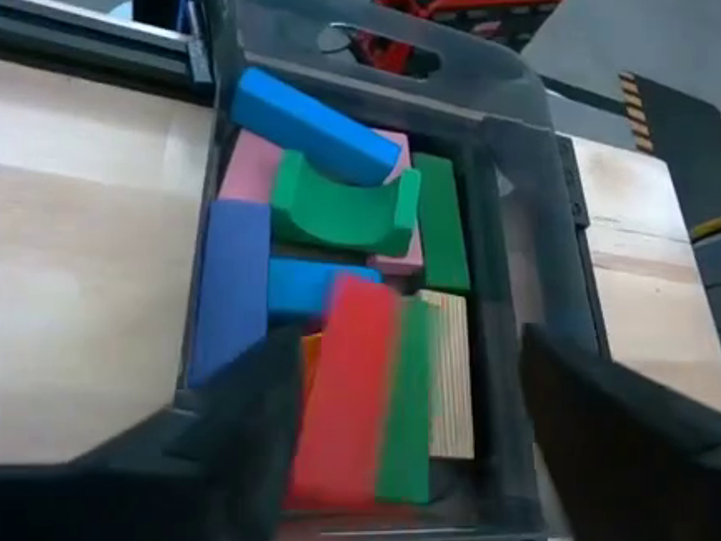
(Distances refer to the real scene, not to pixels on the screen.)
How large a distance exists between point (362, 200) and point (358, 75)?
0.179 feet

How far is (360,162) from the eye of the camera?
238mm

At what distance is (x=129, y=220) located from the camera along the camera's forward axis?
23.2 cm

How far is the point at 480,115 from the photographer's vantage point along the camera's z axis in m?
0.277

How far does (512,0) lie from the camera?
1.295m

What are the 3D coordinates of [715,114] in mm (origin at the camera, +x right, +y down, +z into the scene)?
(1389, -613, 2064)

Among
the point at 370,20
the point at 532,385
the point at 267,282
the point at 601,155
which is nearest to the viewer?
the point at 532,385

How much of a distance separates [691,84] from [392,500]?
7.997 ft

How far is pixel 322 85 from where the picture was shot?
0.783 feet

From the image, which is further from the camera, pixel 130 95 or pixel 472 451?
pixel 130 95

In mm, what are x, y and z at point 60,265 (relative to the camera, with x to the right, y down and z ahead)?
(-118, -2, 215)

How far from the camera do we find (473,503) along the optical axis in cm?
22.8

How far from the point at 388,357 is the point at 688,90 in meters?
2.360

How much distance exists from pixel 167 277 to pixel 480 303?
141 mm

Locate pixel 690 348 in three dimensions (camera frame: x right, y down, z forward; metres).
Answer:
(0.199, 0.047, 0.321)

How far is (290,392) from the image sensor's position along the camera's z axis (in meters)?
0.089

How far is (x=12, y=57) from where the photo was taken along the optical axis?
0.783 ft

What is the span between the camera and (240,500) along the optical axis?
0.222ft

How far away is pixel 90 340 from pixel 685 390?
1.009 ft

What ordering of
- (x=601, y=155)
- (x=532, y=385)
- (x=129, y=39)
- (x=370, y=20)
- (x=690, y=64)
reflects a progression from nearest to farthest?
(x=532, y=385) → (x=370, y=20) → (x=129, y=39) → (x=601, y=155) → (x=690, y=64)

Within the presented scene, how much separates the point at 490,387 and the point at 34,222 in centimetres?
20.3

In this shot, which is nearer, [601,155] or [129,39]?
[129,39]
